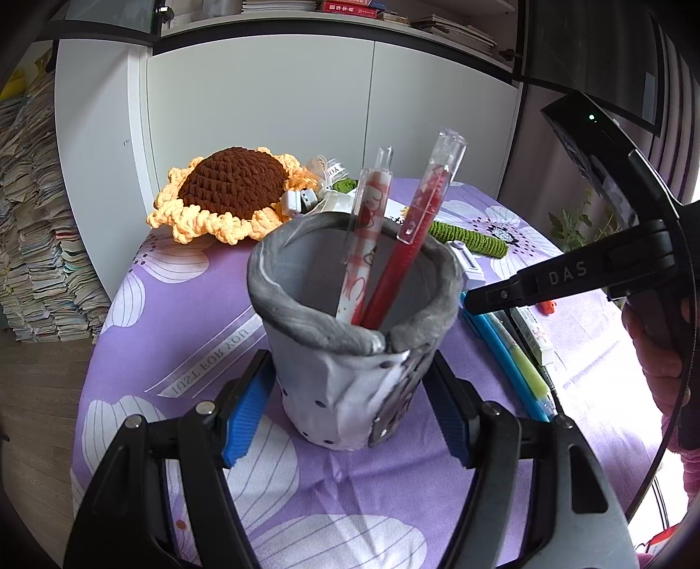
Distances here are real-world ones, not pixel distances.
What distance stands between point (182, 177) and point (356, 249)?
30.1cm

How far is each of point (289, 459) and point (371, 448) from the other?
4.3 centimetres

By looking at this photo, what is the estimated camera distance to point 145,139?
39.2 centimetres

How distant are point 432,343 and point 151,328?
203mm

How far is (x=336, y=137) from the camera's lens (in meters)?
0.562

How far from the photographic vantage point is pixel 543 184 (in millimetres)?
669

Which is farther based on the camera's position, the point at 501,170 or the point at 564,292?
the point at 501,170

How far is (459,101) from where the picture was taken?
567 millimetres

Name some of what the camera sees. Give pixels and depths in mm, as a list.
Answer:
- desk (184,315): 181 mm
- red pen (411,258): 93 mm
- patterned white-red pen (365,245): 100 mm

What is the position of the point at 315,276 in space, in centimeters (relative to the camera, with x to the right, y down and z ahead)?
(-1.5, -0.4, 11.4)

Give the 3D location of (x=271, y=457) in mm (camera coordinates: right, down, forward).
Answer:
(-41, 88, 113)

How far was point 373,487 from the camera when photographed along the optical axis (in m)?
0.105

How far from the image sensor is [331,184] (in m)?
0.300

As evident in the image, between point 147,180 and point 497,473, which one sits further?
point 147,180

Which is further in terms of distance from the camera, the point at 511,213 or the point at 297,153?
the point at 297,153

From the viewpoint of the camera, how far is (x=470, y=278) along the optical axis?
215 millimetres

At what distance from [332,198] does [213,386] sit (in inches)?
6.59

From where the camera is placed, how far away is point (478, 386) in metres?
0.154
